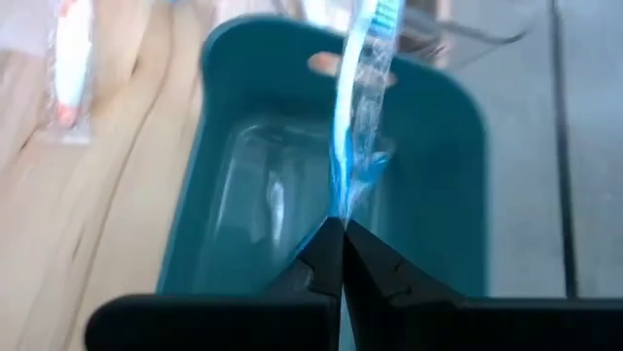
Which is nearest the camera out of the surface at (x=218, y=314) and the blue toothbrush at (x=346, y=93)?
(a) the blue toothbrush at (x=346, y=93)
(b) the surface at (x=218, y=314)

(b)

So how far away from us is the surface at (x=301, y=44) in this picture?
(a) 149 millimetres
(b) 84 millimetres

(a)

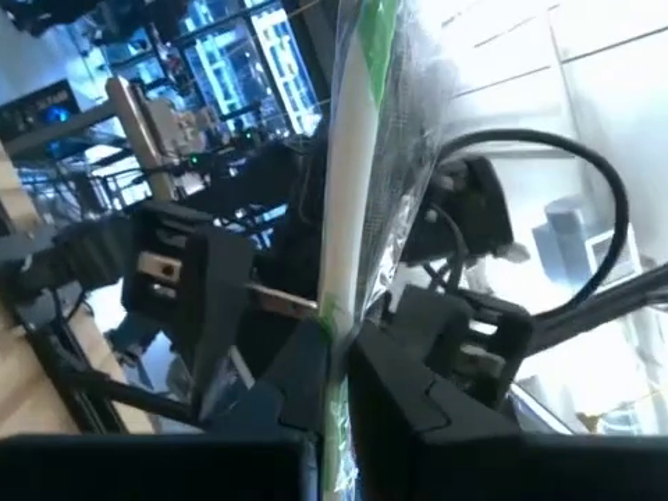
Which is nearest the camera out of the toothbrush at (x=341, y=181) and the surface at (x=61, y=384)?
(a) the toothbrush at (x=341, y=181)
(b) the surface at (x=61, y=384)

(a)

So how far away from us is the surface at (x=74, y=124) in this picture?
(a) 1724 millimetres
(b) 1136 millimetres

(a)

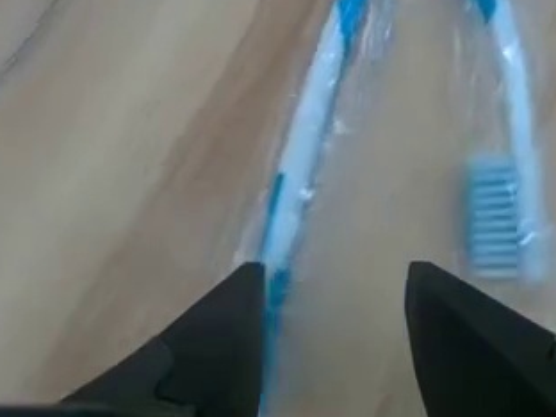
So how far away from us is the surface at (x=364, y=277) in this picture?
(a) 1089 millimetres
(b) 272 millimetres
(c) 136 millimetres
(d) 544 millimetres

(c)

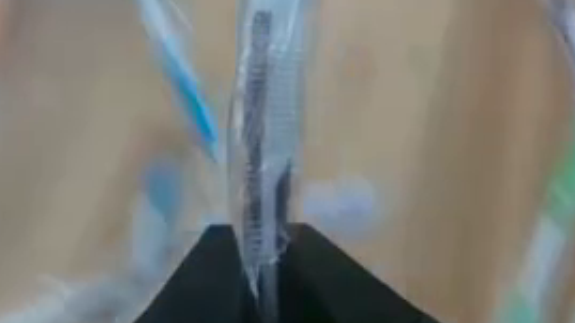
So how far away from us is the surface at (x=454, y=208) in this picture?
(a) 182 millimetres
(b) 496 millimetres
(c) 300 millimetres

(c)

